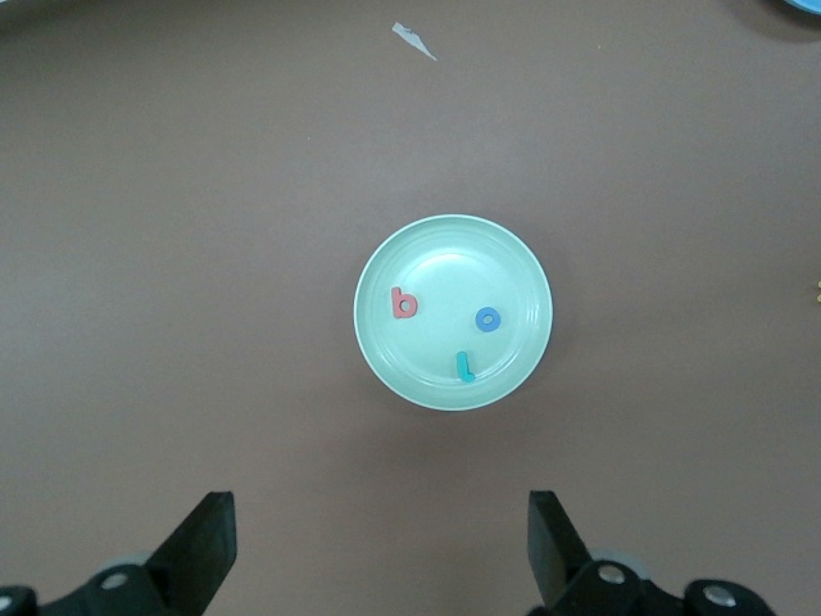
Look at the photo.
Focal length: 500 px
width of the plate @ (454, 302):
19.7 centimetres
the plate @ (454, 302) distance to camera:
51.5 centimetres
